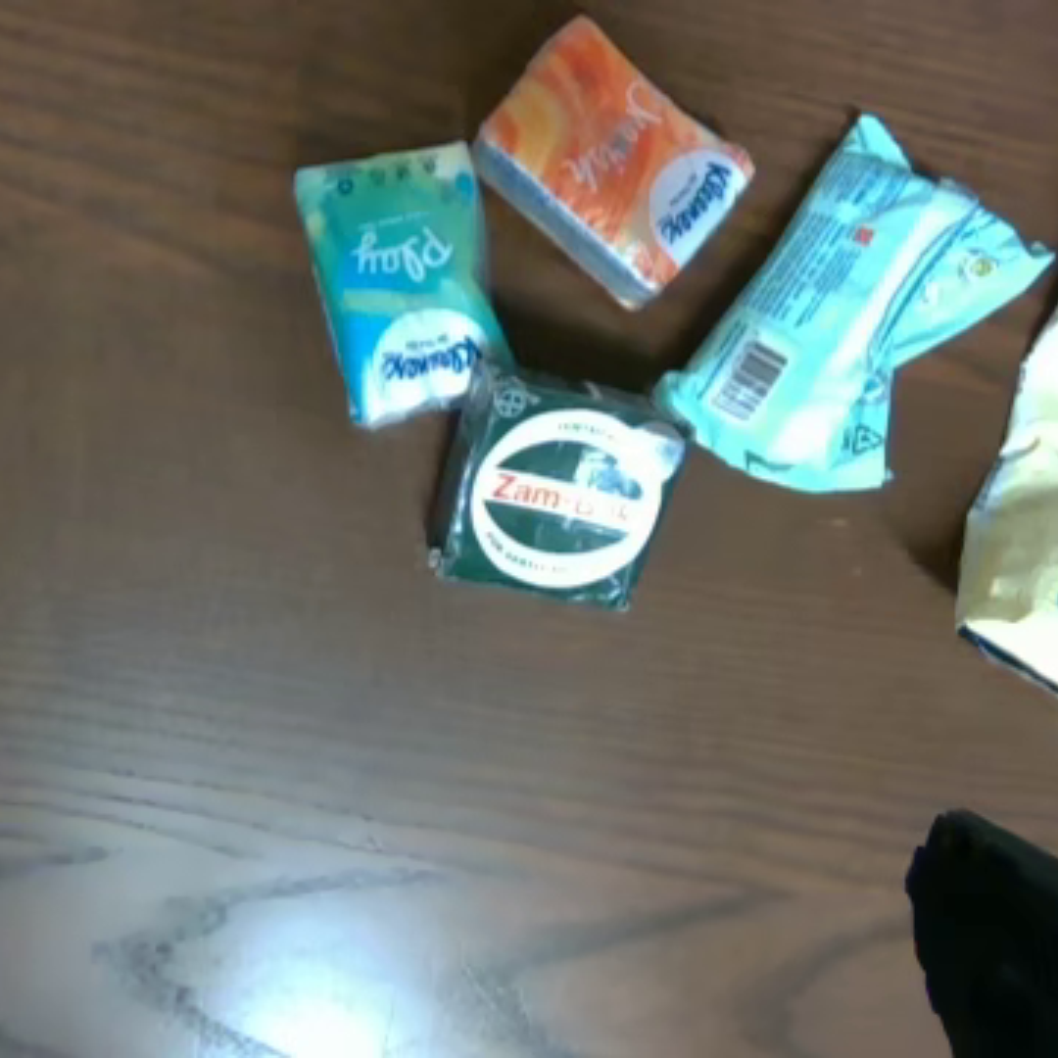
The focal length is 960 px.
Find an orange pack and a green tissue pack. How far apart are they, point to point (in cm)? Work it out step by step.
Orange pack: at (615, 163), depth ≈ 28.3 cm
Green tissue pack: at (389, 286), depth ≈ 27.1 cm
Difference across the image ≈ 7.8 cm
Depth difference = 28.3 − 27.1 = 1.2 cm
Total distance = √(difference across the image² + depth difference²) = √(7.8² + 1.2²) = 7.9 cm
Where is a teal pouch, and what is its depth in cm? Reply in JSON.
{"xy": [850, 295], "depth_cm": 28.9}
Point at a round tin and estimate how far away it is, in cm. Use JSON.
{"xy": [562, 492], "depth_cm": 27.5}
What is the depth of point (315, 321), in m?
0.304
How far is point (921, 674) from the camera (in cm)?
33.2
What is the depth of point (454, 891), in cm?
31.1
